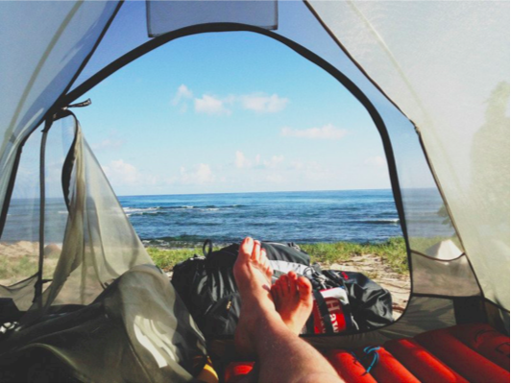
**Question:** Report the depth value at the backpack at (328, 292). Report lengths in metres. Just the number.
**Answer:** 1.41

